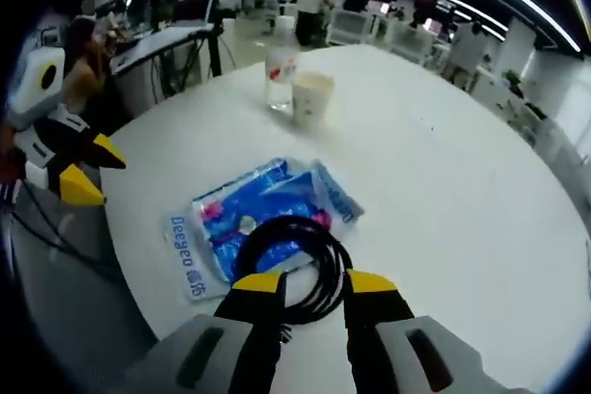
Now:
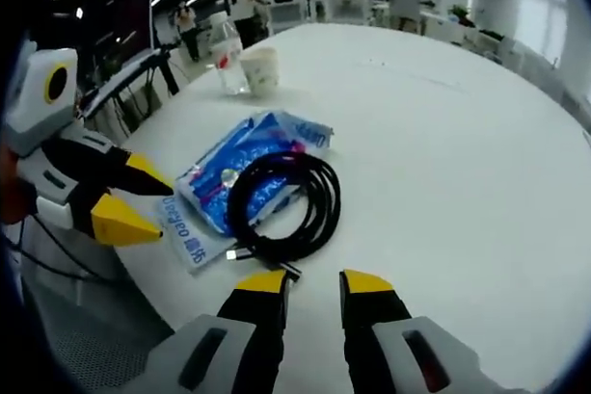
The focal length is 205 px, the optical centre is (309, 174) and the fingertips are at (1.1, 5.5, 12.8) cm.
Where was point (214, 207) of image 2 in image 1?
[225, 252]
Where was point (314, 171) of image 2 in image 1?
[333, 250]
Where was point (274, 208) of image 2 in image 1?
[283, 271]
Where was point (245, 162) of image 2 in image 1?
[267, 214]
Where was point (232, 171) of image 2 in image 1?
[252, 220]
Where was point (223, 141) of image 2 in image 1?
[250, 174]
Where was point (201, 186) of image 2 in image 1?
[216, 227]
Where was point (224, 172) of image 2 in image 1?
[243, 219]
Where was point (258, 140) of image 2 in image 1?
[287, 194]
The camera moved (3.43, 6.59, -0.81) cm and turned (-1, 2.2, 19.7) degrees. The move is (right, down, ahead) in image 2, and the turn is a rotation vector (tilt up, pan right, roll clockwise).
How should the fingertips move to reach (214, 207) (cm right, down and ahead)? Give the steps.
In image 1: (225, 252)
Lens distortion: too large to triangulate
Depth: about 18.6 cm
Right of the camera: about -9.4 cm
Down from the camera: about 3.2 cm
From the fingertips = (right, down, depth) - fingertips = (-9.4, 3.2, 18.6) - (1.1, 5.5, 12.8) = (-10.5, -2.3, 5.8) cm
Between the fingers? no
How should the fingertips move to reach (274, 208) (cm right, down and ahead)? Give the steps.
In image 1: (283, 271)
Lens distortion: too large to triangulate
Depth: about 19.8 cm
Right of the camera = (x - centre x) * depth / focal length = (274 - 309) * 19.8 / 205 = -3.4 cm
Down from the camera = (y - centre y) * depth / focal length = (208 - 174) * 19.8 / 205 = 3.3 cm
From the fingertips = (right, down, depth) - fingertips = (-3.4, 3.3, 19.8) - (1.1, 5.5, 12.8) = (-4.5, -2.2, 7.0) cm
Between the fingers? no
